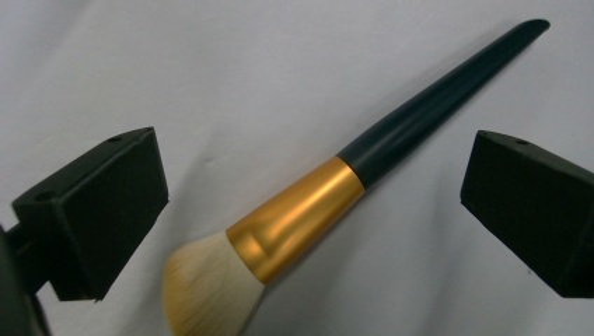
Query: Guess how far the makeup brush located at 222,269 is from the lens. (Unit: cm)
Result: 9.5cm
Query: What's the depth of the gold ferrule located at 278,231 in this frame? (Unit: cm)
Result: 10.0cm
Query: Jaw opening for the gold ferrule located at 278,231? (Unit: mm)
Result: 19mm
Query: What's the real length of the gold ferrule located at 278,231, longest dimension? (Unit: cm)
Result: 4.6cm
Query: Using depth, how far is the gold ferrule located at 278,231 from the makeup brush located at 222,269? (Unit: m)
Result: 0.021m
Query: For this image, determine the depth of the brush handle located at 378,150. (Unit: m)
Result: 0.106m
